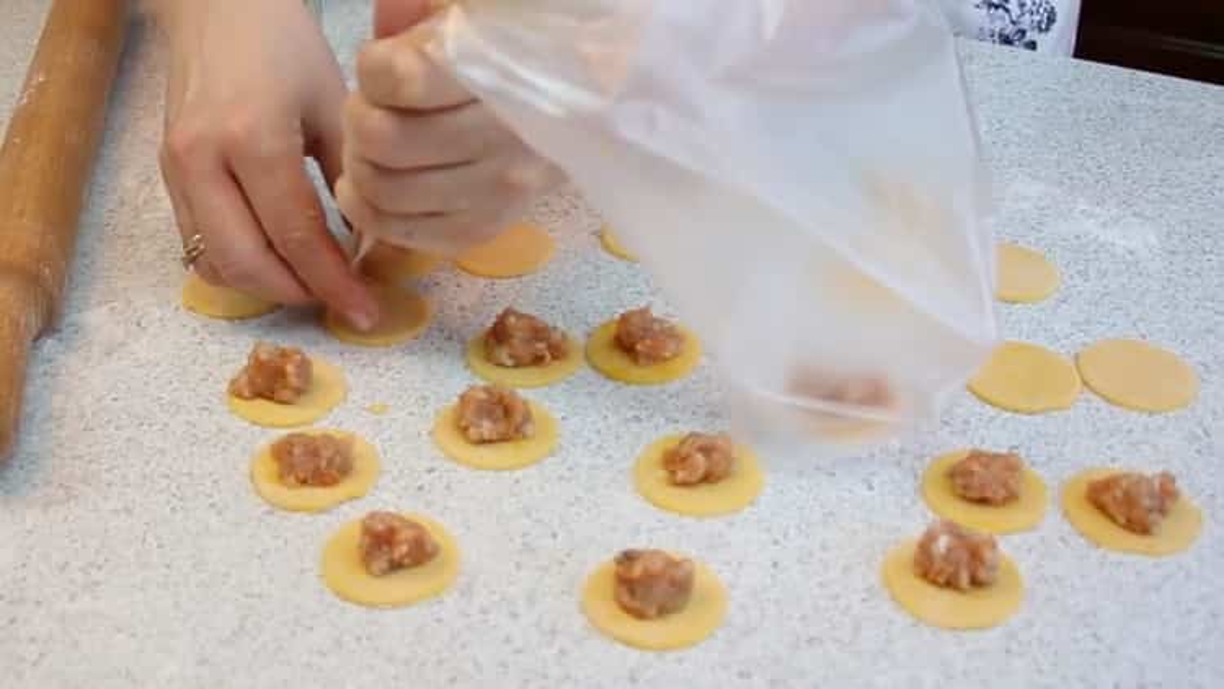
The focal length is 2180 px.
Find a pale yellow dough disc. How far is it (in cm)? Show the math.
Location: (663, 626)
Edges: (583, 609), (725, 614)
Size in the image = √((725 − 583)² + (614 − 609)²) = 142 px
Real size ≈ 4.8 cm
Depth = focal length × real size / size in the image = 2180 × 4.8 / 142 = 73.7 cm
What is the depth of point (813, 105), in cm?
71.7
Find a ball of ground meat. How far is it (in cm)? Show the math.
Location: (1135, 498)
Edges: (1087, 497), (1175, 502)
Size in the image = √((1175 − 1087)² + (502 − 497)²) = 88 px
Real size ≈ 3.1 cm
Depth = focal length × real size / size in the image = 2180 × 3.1 / 88 = 76.8 cm
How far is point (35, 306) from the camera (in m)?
0.826
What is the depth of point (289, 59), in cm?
84.6
